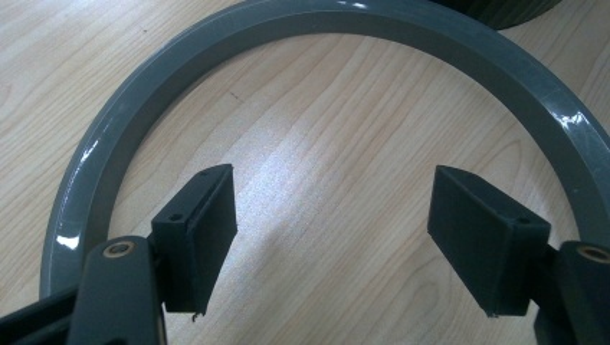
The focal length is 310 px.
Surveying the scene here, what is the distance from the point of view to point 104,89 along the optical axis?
0.174m

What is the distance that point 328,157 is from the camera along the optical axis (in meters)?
0.162

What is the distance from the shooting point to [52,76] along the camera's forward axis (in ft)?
0.577

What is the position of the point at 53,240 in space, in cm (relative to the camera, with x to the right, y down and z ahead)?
(-10.4, 2.8, 12.8)

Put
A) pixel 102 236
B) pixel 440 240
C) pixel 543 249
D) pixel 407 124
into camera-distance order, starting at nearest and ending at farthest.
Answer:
pixel 543 249, pixel 440 240, pixel 102 236, pixel 407 124

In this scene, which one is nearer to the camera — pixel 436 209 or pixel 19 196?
pixel 436 209

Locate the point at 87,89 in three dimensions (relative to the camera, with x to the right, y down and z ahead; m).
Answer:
(-0.122, -0.046, 0.174)

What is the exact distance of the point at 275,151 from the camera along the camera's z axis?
163 millimetres

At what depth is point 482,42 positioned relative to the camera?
0.166 metres

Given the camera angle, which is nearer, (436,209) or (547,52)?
(436,209)

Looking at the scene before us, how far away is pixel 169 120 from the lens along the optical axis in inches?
6.62

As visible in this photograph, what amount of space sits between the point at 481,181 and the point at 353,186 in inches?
2.87

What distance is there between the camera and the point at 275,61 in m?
0.181

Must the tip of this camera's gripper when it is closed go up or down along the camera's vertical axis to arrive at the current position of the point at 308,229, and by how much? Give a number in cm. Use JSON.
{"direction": "down", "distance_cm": 2.0}

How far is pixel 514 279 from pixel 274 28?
0.164 m

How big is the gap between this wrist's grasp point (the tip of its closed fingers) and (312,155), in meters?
0.052

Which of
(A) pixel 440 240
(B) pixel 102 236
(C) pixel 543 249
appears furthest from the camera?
(B) pixel 102 236

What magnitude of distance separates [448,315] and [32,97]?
0.794ft

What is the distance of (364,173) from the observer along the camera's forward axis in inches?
6.29

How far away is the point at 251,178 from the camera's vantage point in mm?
158

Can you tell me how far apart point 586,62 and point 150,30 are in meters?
0.259

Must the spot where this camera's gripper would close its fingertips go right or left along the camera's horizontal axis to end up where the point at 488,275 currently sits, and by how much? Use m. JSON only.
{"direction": "right", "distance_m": 0.035}

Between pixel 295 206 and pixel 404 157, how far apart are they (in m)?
0.062

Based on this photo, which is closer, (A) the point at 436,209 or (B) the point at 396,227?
(A) the point at 436,209

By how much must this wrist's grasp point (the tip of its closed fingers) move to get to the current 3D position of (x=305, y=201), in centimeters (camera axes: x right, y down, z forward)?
(-0.9, 0.7, 4.1)

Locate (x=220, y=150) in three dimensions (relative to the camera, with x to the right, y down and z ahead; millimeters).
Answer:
(-44, -12, 163)

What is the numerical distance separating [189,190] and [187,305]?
0.095ft
